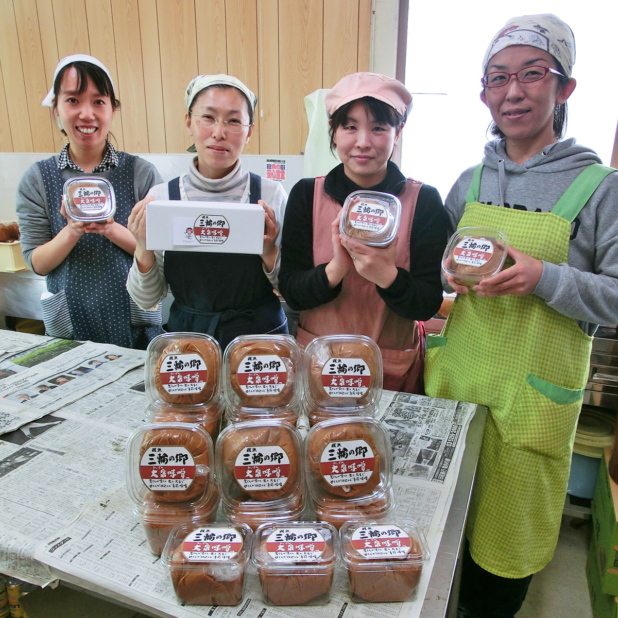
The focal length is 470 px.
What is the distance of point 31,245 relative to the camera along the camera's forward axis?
1933 millimetres

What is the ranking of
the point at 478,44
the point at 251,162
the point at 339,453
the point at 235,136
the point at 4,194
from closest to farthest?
the point at 339,453 → the point at 235,136 → the point at 478,44 → the point at 251,162 → the point at 4,194

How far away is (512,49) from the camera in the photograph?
1.25 m

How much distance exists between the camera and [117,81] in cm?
356

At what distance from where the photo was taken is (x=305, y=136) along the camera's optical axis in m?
3.28

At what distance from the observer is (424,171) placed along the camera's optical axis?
10.6ft

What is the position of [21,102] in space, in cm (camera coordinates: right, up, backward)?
(-238, 171, -387)

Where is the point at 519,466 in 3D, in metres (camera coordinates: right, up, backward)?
(0.61, -0.45, -1.35)

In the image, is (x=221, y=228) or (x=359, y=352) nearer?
(x=359, y=352)

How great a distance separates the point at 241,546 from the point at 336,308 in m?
0.84

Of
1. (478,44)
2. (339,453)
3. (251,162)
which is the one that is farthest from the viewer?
(251,162)

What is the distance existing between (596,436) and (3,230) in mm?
3915

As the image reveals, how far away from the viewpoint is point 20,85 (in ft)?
12.6

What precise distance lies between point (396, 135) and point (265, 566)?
1178 mm

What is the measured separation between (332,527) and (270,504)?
0.41ft

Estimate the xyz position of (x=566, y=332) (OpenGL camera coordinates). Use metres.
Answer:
(0.72, -0.07, -1.31)

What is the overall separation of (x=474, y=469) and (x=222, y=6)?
332 centimetres

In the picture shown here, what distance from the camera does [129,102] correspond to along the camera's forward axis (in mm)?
3578

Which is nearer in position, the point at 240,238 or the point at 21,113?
the point at 240,238

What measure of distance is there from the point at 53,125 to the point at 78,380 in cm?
313

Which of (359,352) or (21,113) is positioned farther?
(21,113)

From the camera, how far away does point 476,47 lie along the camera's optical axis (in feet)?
9.47

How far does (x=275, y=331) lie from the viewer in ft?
5.56
